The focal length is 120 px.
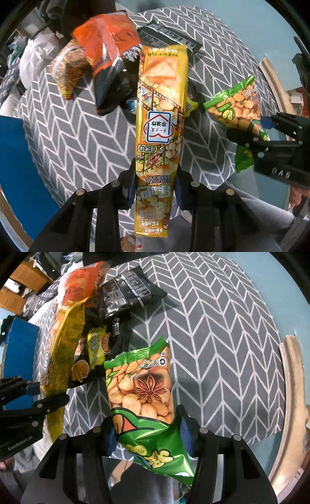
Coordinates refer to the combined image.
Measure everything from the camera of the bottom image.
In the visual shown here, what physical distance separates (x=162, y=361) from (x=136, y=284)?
137 millimetres

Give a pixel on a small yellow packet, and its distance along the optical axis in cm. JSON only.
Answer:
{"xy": [97, 345], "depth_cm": 14.3}

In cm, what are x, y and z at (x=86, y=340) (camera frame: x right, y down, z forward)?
(-8.9, -5.2, 14.3)

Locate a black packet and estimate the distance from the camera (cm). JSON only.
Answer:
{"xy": [127, 288], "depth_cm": 13.9}

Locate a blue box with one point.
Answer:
[19, 349]

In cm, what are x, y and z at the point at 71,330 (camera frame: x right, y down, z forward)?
(-8.2, -4.9, 9.6)

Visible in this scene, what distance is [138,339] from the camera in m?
0.156

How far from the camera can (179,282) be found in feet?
0.485

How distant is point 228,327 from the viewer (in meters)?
0.128

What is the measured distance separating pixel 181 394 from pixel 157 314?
11.3 centimetres

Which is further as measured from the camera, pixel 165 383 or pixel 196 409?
pixel 196 409

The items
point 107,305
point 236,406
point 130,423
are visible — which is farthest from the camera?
point 107,305

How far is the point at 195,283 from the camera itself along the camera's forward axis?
14.1 cm

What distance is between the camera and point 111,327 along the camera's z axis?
14.7cm

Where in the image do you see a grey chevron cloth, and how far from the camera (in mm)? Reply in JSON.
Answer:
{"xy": [223, 349], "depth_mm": 129}

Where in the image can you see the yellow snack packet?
[64,345]

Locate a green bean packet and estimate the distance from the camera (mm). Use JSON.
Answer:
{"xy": [143, 391], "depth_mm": 90}

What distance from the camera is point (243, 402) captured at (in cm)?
11.7

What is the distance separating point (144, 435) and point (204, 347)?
0.121 meters

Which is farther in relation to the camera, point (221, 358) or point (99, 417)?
point (99, 417)

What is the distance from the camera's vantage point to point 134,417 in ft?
0.281

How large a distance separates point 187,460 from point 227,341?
0.146 m

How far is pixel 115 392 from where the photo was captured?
93 millimetres
